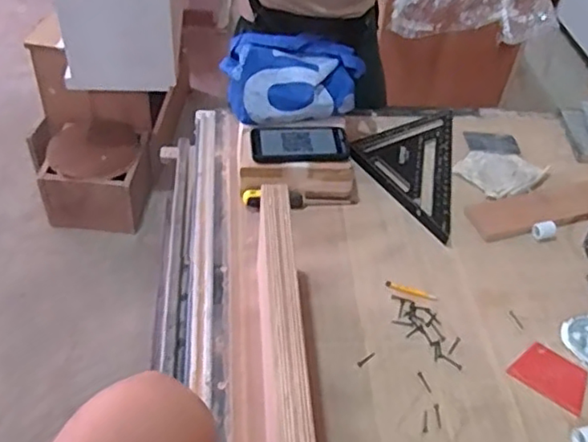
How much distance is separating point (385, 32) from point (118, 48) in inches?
33.23

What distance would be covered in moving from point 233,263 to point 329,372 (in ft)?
0.811

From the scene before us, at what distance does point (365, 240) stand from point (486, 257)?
8.12 inches

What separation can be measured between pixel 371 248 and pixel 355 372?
243mm

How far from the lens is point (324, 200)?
1110 millimetres

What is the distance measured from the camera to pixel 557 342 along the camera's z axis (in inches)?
36.48

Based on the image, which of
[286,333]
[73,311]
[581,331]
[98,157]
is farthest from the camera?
[98,157]

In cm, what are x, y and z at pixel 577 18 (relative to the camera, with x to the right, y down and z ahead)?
(114.9, -82.2, 249.1)

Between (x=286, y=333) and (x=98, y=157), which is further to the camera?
(x=98, y=157)

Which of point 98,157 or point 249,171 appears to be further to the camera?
point 98,157

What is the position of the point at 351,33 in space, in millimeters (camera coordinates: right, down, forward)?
(118, -382, 1253)

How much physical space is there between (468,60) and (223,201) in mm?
1220

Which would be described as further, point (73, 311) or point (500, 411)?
point (73, 311)

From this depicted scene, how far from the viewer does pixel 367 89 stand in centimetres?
135.1

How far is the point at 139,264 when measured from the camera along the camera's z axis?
1874 mm

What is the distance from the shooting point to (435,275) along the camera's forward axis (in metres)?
1.006

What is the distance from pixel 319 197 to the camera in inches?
43.62

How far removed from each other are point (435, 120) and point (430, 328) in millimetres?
528

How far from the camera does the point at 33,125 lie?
2.080 meters

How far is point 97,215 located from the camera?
189.5cm

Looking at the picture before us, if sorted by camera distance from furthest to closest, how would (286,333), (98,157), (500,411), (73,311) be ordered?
(98,157) > (73,311) > (500,411) > (286,333)

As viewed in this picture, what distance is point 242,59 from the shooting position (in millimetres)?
1154

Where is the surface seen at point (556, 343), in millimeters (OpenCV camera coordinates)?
(395, 184, 924)
